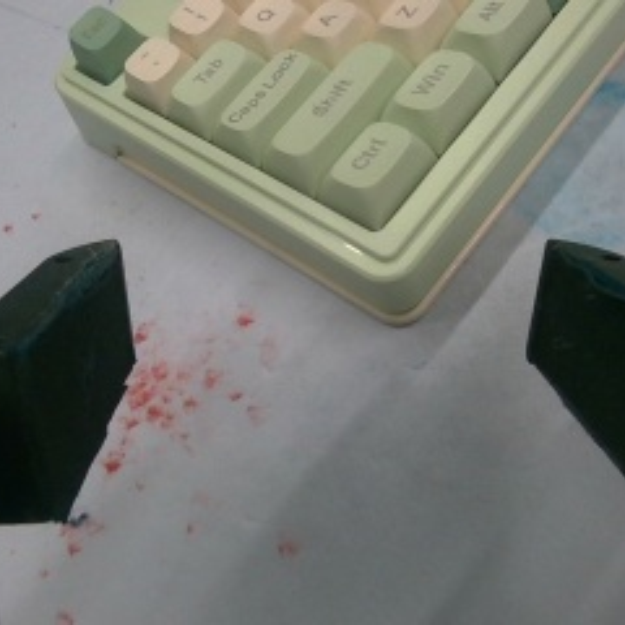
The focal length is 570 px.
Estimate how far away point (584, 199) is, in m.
0.13
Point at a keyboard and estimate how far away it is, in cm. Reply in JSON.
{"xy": [350, 123], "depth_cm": 13.1}
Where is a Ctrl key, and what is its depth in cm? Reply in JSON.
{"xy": [384, 162], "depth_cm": 12.1}
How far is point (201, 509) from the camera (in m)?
0.13
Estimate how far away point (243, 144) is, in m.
0.14
